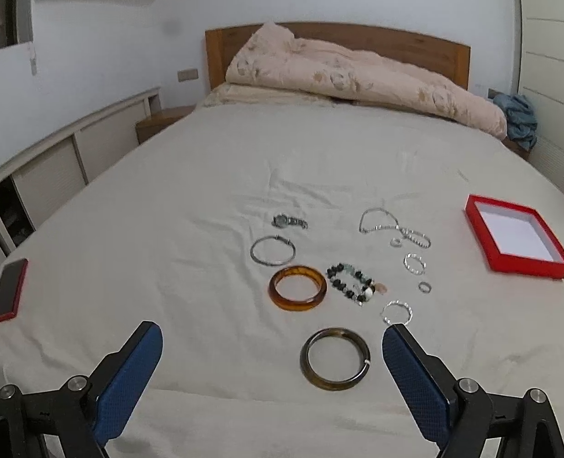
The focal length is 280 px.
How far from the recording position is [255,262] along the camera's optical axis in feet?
1.347

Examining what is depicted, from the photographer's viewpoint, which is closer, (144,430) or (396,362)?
(396,362)

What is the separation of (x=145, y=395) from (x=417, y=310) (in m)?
0.339

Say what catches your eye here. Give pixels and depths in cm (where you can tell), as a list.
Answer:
- cream bed sheet (175,218): 51.5 cm
- rolled duvet (358,76): 128.2 cm
- thin silver bangle (272,250)
- dark bangle (335,358)
- empty red box (516,242)
- chain necklace (392,227)

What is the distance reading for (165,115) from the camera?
1736 millimetres

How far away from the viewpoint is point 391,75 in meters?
1.285

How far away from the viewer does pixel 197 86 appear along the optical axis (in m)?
1.845

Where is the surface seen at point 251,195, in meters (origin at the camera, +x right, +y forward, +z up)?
(-0.062, 0.575, 0.069)

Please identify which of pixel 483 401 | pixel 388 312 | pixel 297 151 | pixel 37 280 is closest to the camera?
pixel 483 401

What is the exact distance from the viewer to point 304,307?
0.335 metres

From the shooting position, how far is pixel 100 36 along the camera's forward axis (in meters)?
1.090

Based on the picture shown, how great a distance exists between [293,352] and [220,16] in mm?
2057

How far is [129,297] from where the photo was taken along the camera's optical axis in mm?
353

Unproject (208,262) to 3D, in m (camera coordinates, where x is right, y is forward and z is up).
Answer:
(-0.110, 0.411, -0.049)

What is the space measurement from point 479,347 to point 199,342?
0.345 metres

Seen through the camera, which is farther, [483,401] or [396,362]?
[396,362]

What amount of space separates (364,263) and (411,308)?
100 millimetres

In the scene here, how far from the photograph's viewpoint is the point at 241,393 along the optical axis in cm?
24.8
